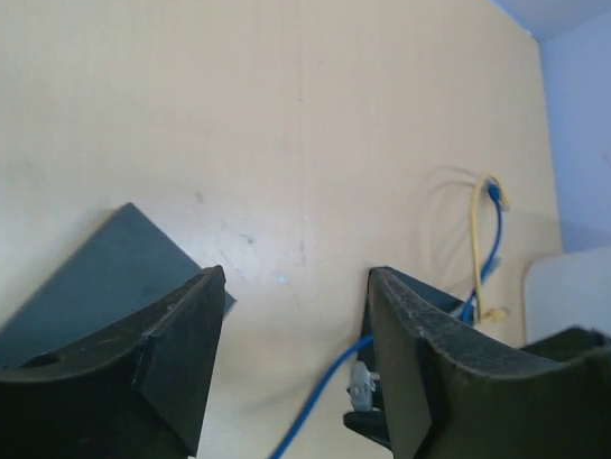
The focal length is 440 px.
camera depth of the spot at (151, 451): 86 millimetres
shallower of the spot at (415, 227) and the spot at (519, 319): The spot at (415, 227)
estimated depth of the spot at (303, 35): 423 millimetres
